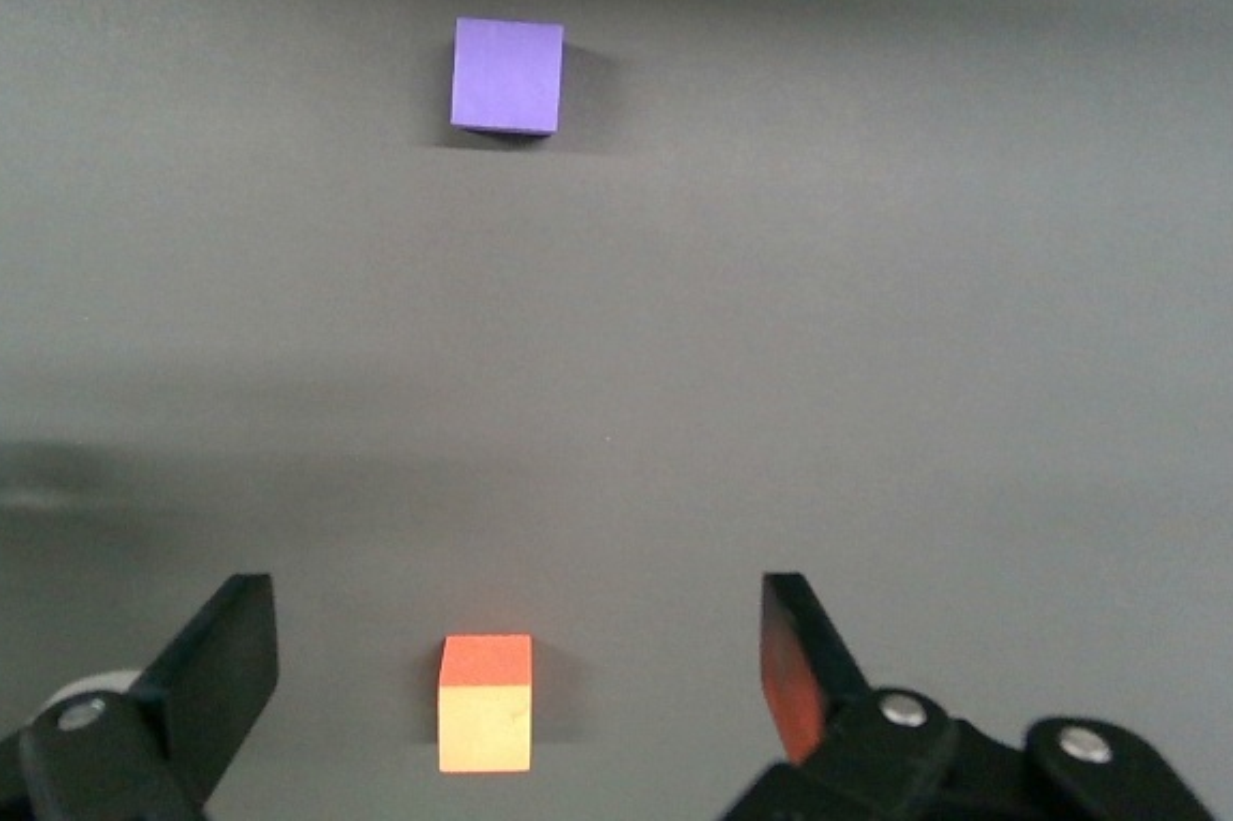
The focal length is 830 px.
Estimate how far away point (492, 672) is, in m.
0.554
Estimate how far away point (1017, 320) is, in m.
0.579
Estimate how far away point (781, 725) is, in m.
0.135
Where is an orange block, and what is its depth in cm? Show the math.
Position in the image: (487, 669)
Edges: (438, 704), (530, 704)
Span in the image = 530 − 438 = 92 px
Actual span ≈ 6.0 cm
Distance from the camera = focal length × actual span ÷ span in the image = 830 × 6.0 ÷ 92 = 54.1 cm
